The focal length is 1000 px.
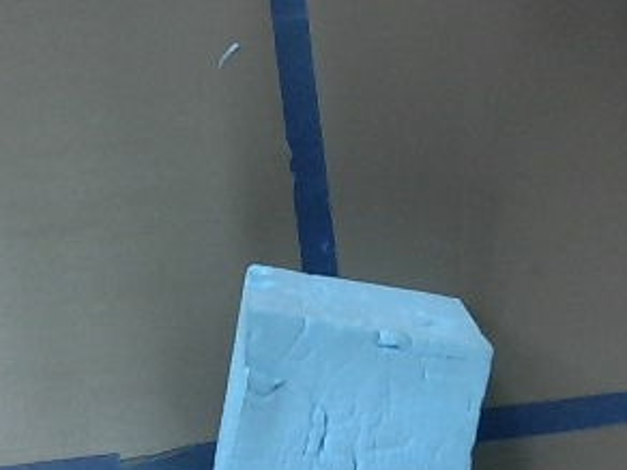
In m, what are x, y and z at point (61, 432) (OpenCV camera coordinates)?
(-0.073, 0.057, 0.286)

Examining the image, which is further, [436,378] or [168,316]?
[168,316]

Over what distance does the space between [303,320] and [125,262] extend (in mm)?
77

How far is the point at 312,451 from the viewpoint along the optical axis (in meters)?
0.225

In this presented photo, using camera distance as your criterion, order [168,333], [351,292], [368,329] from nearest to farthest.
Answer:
[368,329], [351,292], [168,333]

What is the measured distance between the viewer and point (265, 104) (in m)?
0.274

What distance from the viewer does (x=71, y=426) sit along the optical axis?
286 millimetres

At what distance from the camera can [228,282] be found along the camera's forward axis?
0.281 meters

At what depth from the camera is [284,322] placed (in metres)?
0.222

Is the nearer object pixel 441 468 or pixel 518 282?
pixel 441 468

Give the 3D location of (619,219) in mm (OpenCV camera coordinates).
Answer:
(86, -4, 282)

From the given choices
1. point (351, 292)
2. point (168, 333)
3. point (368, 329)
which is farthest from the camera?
point (168, 333)

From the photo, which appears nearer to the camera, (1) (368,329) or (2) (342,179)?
(1) (368,329)

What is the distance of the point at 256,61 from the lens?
0.273 meters

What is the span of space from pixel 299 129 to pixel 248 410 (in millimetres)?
87

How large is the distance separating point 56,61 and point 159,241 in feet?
0.186

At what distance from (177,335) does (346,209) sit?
0.060 m

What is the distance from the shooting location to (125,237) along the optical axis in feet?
0.914

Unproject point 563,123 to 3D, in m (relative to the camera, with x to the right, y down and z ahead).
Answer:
(0.069, -0.031, 0.277)

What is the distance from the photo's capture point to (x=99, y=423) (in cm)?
28.6

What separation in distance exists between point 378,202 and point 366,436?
77 mm

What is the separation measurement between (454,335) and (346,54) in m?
0.087

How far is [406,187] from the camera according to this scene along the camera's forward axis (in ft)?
0.914
